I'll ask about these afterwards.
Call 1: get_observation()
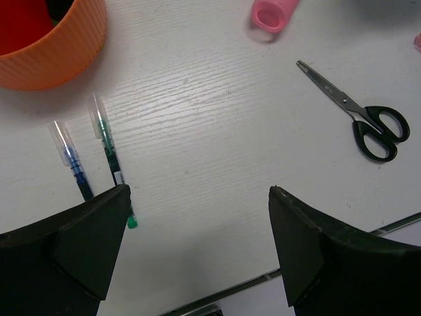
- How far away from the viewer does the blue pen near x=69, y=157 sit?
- 26.3 cm.
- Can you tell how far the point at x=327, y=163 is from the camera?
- 30.6 cm.
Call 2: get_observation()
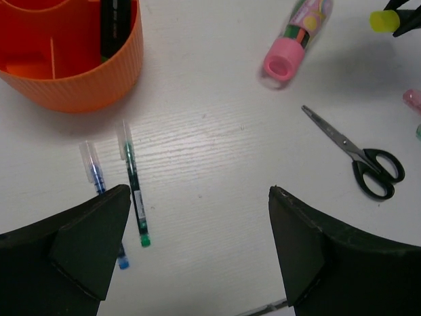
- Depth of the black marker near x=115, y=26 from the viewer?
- 23.3 cm.
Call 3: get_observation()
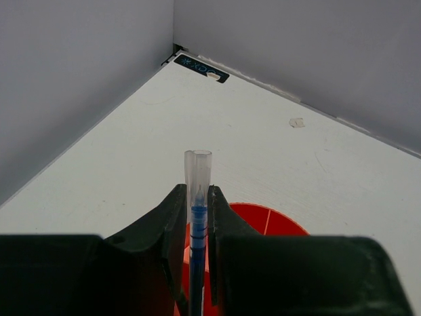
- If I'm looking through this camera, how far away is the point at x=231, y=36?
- 51.3 cm.
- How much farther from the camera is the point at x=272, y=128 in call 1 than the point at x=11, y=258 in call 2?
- 23.7 cm.
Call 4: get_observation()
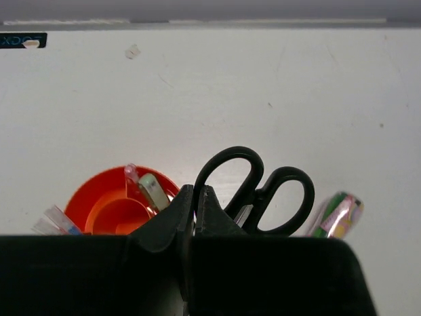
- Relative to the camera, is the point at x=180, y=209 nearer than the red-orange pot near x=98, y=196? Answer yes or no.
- Yes.
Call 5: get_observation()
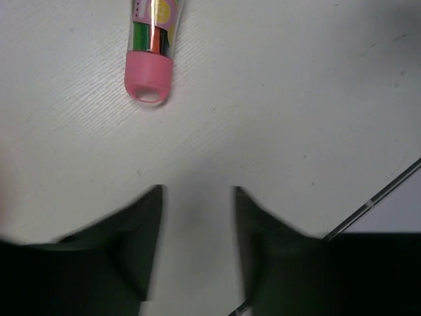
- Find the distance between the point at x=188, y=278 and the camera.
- 30.4 cm.
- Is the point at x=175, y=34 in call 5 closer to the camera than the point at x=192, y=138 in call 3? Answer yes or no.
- Yes.
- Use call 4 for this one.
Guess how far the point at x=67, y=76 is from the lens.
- 45.8 cm.
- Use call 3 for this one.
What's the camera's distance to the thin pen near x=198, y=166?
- 14.7 cm.
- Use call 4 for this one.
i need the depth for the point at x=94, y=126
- 43.3 cm.
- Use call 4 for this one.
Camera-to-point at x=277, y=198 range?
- 41.9 cm.
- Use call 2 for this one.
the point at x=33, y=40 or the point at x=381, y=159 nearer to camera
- The point at x=33, y=40.
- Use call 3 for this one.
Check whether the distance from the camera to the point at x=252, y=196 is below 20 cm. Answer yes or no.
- No.
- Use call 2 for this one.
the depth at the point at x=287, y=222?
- 11.3 cm.
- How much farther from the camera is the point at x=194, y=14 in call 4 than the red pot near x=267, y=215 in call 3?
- 27.7 cm.
